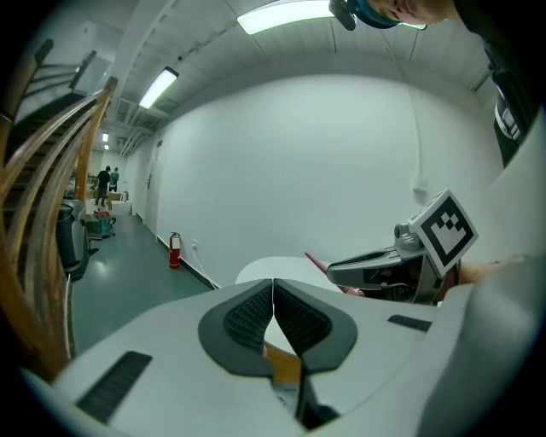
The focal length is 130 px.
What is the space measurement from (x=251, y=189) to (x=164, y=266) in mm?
1589

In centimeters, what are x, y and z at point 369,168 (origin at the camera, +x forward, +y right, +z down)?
(65.6, 59.9, -28.3)

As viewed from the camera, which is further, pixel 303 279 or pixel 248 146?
pixel 248 146

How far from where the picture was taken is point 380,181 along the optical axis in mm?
630

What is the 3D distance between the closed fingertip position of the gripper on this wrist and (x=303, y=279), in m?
0.47

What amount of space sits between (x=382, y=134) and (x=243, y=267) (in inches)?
56.42

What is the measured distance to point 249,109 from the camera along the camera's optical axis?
1029mm

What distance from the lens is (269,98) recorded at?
94.1cm

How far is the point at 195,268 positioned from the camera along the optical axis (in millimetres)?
1352

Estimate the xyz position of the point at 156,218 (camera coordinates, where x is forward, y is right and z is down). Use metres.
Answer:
(1.907, -2.106, 0.076)

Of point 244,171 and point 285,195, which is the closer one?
point 285,195

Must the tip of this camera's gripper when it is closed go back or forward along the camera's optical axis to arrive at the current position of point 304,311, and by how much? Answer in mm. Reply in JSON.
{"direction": "back", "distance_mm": 46}

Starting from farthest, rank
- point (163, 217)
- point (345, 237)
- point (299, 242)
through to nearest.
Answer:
point (163, 217) → point (299, 242) → point (345, 237)

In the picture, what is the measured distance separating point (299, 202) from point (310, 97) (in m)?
0.85

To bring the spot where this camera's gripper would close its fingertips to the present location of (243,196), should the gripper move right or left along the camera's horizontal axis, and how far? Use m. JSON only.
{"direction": "left", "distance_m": 0.239}

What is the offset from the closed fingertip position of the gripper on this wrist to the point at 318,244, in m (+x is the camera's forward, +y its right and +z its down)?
(0.681, 0.292, 0.138)

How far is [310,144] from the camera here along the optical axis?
2.645 ft

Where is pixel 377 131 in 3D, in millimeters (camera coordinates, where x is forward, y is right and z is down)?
(614, 689, -547)

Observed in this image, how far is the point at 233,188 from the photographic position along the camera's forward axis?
3.561ft

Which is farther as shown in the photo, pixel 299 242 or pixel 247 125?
pixel 247 125

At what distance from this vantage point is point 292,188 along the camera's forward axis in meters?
0.87

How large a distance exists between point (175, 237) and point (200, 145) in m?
1.14

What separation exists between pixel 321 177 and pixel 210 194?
1.02 m

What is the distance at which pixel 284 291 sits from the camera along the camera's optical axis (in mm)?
88

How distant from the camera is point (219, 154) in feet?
3.85

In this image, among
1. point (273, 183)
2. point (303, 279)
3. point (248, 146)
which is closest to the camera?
point (303, 279)

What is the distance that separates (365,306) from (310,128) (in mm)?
1029
